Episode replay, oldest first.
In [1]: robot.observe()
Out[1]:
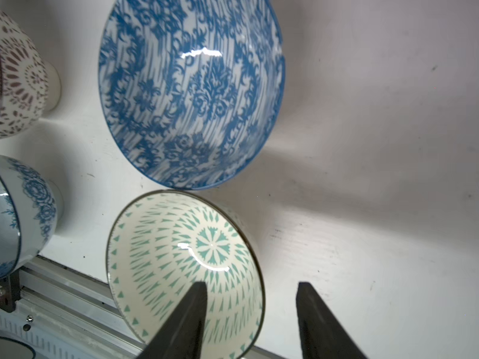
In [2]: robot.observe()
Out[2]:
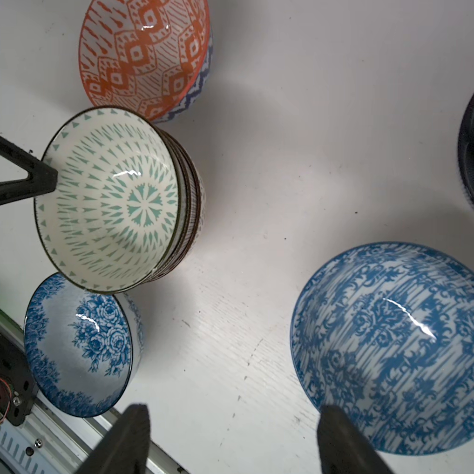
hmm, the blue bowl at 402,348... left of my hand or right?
right
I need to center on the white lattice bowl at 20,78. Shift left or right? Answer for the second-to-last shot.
left
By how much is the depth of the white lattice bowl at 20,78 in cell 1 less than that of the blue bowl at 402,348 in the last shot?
2.8 inches
